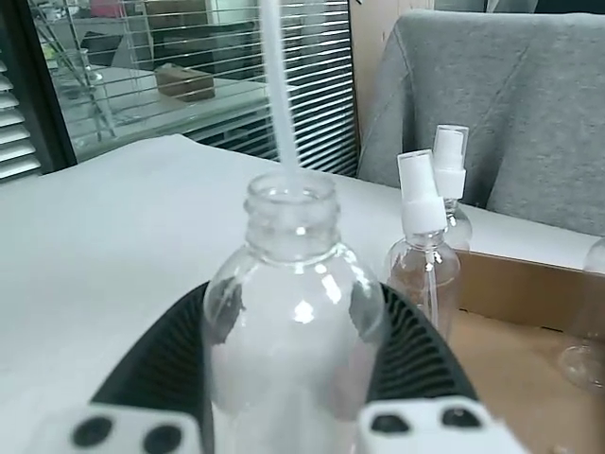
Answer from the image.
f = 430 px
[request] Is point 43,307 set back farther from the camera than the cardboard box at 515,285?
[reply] yes
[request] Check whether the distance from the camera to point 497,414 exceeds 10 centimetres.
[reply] yes
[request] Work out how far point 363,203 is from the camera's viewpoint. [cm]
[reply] I'd estimate 51.9 centimetres.
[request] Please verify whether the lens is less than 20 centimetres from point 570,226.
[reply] no
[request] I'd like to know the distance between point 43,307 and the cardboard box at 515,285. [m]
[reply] Approximately 0.379 metres.
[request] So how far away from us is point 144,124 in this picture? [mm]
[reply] 816 millimetres or so.
